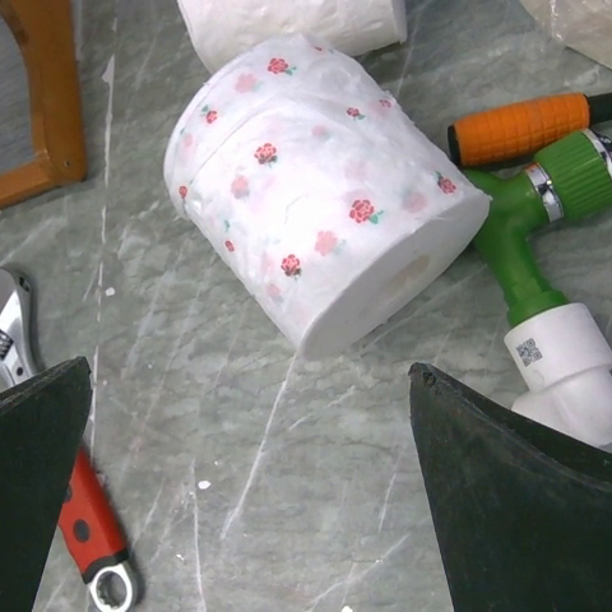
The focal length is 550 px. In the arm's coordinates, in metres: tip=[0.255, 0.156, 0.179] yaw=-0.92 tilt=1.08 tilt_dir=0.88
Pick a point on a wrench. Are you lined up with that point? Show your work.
Wrench: pixel (88, 528)
Where the gripper would land if it went straight down: (382, 384)
Error right in the image ≈ -0.182 m
Error up in the image ≈ -0.087 m
Image right, in the arm's axes = (cos(yaw), sin(yaw)) = (cos(-0.92), sin(-0.92)) = (0.606, -0.796)
Image up, in the arm's axes = (-sin(yaw), cos(yaw)) = (0.796, 0.606)
Move = error right * image right + error up * image up = -0.182 * (0.606, -0.796) + (-0.087) * (0.796, 0.606) = (-0.180, 0.092) m
Target = tip + move = (0.255, 0.156) + (-0.180, 0.092) = (0.075, 0.248) m
Length of the move = sqrt((-0.180)^2 + 0.092^2) = 0.202 m
Lined up (within 0.02 m)? 0.202 >= 0.02, so no
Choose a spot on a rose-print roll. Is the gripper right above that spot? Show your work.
Rose-print roll: pixel (337, 211)
Where the gripper would land if it went straight down: (382, 384)
Error right in the image ≈ 0.008 m, ignoring height (the point only appears left of the landing spot because of the viewpoint)
Error up in the image ≈ 0.065 m
Image right, in the arm's axes = (cos(yaw), sin(yaw)) = (cos(-0.92), sin(-0.92)) = (0.606, -0.796)
Image up, in the arm's axes = (-sin(yaw), cos(yaw)) = (0.796, 0.606)
Move = error right * image right + error up * image up = 0.008 * (0.606, -0.796) + 0.065 * (0.796, 0.606) = (0.057, 0.033) m
Target = tip + move = (0.255, 0.156) + (0.057, 0.033) = (0.312, 0.189) m
Length of the move = sqrt(0.057^2 + 0.033^2) = 0.066 m
Lined up (within 0.02 m)? 0.066 >= 0.02, so no
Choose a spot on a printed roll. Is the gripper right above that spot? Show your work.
Printed roll: pixel (246, 24)
Where the gripper would land if it went straight down: (382, 384)
Error right in the image ≈ -0.044 m
Error up in the image ≈ 0.178 m
Image right, in the arm's axes = (cos(yaw), sin(yaw)) = (cos(-0.92), sin(-0.92)) = (0.606, -0.796)
Image up, in the arm's axes = (-sin(yaw), cos(yaw)) = (0.796, 0.606)
Move = error right * image right + error up * image up = -0.044 * (0.606, -0.796) + 0.178 * (0.796, 0.606) = (0.115, 0.143) m
Target = tip + move = (0.255, 0.156) + (0.115, 0.143) = (0.370, 0.299) m
Length of the move = sqrt(0.115^2 + 0.143^2) = 0.184 m
Lined up (within 0.02 m)? 0.184 >= 0.02, so no
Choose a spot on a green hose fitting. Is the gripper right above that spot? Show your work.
Green hose fitting: pixel (565, 188)
Where the gripper would land if it went straight down: (382, 384)
Error right in the image ≈ 0.094 m
Error up in the image ≈ 0.088 m
Image right, in the arm's axes = (cos(yaw), sin(yaw)) = (cos(-0.92), sin(-0.92)) = (0.606, -0.796)
Image up, in the arm's axes = (-sin(yaw), cos(yaw)) = (0.796, 0.606)
Move = error right * image right + error up * image up = 0.094 * (0.606, -0.796) + 0.088 * (0.796, 0.606) = (0.127, -0.021) m
Target = tip + move = (0.255, 0.156) + (0.127, -0.021) = (0.382, 0.135) m
Length of the move = sqrt(0.127^2 + (-0.021)^2) = 0.129 m
Lined up (within 0.02 m)? 0.129 >= 0.02, so no
